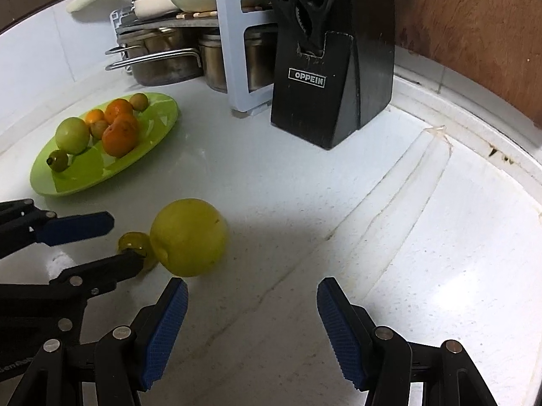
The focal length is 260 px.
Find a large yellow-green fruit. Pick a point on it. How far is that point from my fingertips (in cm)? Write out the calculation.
Where the fingertips would meet: pixel (254, 282), depth ≈ 12.9 cm
Large yellow-green fruit: pixel (188, 237), depth ≈ 14.3 cm
Ahead = object depth - fingertip depth = 14.3 - 12.9 = 1.4 cm
Right of the fingertips ≈ -3.7 cm
Down from the fingertips ≈ -2.2 cm
Straight-line distance = √(ahead² + right² + down²) = √(1.4² + (-3.7)² + (-2.2)²) = 4.5 cm
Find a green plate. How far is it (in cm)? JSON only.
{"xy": [161, 115], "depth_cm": 30.0}
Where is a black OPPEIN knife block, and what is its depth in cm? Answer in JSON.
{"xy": [333, 46], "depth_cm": 18.2}
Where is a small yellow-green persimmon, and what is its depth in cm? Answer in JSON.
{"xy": [132, 241], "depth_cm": 16.1}
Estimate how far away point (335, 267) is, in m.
0.169
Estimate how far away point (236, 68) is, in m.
0.245
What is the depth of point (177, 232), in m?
0.144
